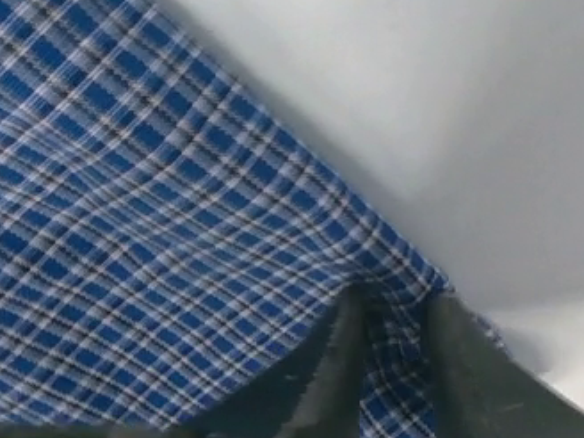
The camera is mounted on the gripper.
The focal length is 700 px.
1. Along the viewing direction, how far away is point (332, 216) in inches?
~5.2 inches.
2. depth of point (41, 228) relative to point (319, 34), how much more
[inches]
~1.0 inches.
3. What depth would a depth sensor at the camera report for point (397, 157) in inches?
~5.2 inches.
4. In this image, is point (159, 31) over 3 inches away from the camera?
Yep.
5. What's the distance to point (187, 95) from the camera position in inches?
~4.9 inches.
6. Camera-to-point (113, 141) range in inches?
~5.0 inches.
7. How far do you reckon point (159, 31) is from point (41, 228) in inches?
~1.9 inches.
